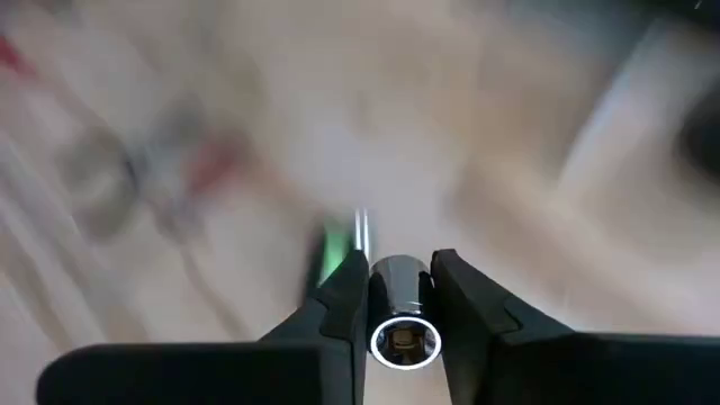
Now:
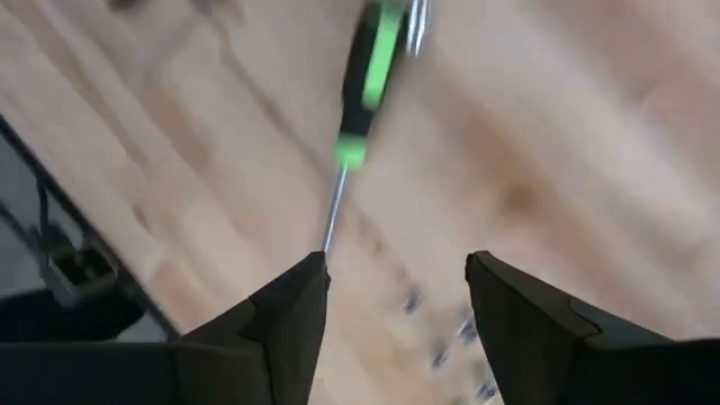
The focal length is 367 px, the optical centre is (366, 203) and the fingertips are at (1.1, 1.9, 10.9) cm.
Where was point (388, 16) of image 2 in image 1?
[333, 243]
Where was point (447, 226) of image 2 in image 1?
out of view
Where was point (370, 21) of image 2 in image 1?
[319, 250]
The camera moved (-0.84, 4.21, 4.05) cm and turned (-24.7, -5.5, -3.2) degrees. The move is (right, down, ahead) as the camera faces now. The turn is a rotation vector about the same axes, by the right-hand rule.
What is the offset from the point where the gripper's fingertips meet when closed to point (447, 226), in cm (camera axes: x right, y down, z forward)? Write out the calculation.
In image 1: out of view, so can't triangulate
Estimated depth ≈ 25.9 cm
Right of the camera = (x - centre x) × depth / focal length = (447 - 366) × 25.9 / 367 = 5.7 cm
Down from the camera = (y - centre y) × depth / focal length = (226 - 203) × 25.9 / 367 = 1.6 cm
Offset = (right, down, depth) - fingertips = (5.7, 1.6, 25.9) - (1.1, 1.9, 10.9) = (4.6, -0.3, 15.0) cm
Between the fingers? no
